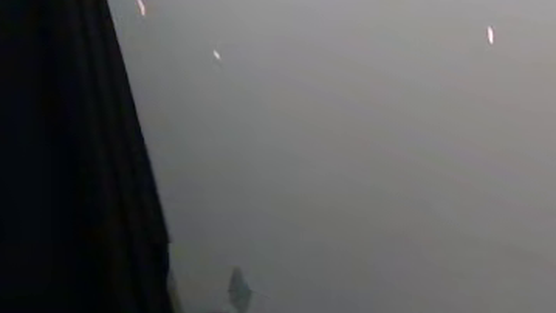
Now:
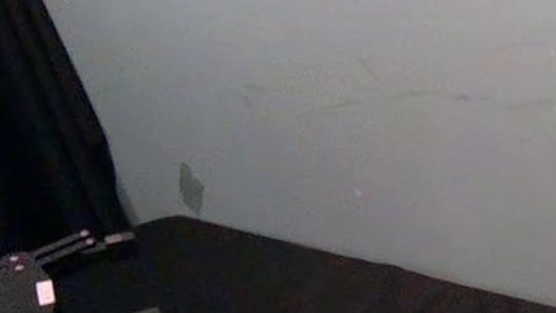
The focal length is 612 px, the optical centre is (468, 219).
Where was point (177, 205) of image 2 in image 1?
[223, 302]
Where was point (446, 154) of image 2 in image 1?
[494, 300]
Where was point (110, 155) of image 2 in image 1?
[168, 249]
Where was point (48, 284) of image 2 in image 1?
out of view
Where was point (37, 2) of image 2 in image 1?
[130, 109]
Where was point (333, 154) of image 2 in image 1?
[385, 283]
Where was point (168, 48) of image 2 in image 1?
[242, 166]
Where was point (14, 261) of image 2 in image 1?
out of view
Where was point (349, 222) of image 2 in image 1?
out of view
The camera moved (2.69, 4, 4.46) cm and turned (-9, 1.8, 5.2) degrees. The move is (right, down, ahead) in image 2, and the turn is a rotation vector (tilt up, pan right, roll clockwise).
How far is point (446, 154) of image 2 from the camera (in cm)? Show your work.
In image 1: (494, 300)
Lens distortion: small
With the camera's turn undone = (494, 300) rotated by (9, -1.8, -5.2) degrees = (477, 202)
Shift in y = 202 - 154 = 48 px
Pixels from centre = 202 - 219 = -17 px
Depth = (focal length * move down - pixels from centre * move ahead) / shift = (612 * 4 - (-17) * 4.46) / 48 = (2448 - (-75.82)) / 48 = 2523.82 / 48 = 52.6 cm
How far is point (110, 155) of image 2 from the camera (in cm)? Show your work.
In image 1: (168, 249)
Lens distortion: small
With the camera's turn undone = (168, 249) rotated by (9, -1.8, -5.2) degrees = (143, 181)
Shift in x = 143 - 110 = 33 px
Pixels from centre = 143 - 468 = -325 px
Depth = (focal length * move right - pixels from centre * move ahead) / shift = (612 * 2.69 - (-325) * 4.46) / 33 = (1646.28 - (-1449.5)) / 33 = 3095.78 / 33 = 93.8 cm
